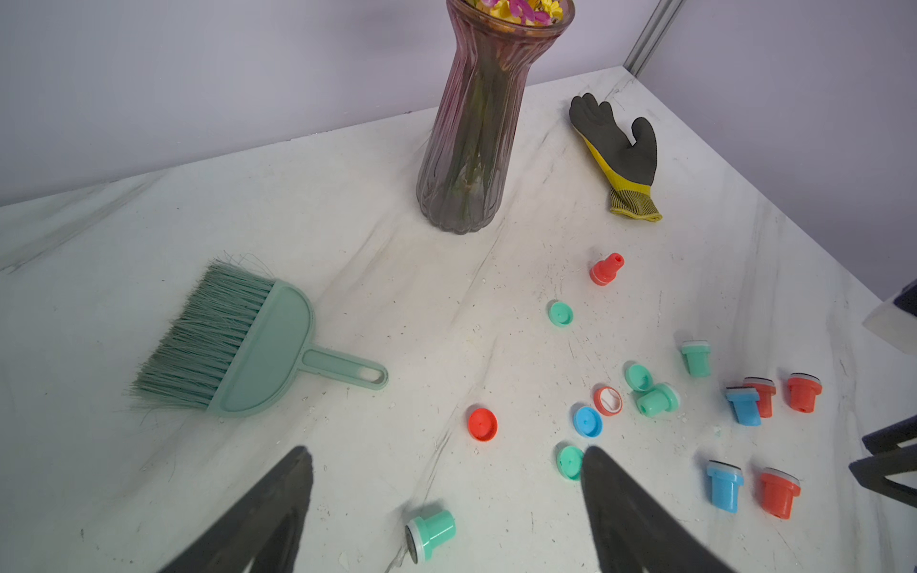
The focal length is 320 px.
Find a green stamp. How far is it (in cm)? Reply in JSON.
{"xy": [431, 533], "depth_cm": 23.6}
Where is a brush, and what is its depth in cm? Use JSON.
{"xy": [258, 346], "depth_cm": 28.8}
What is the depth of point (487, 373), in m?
0.32
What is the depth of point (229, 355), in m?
0.28
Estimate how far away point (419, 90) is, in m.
0.49
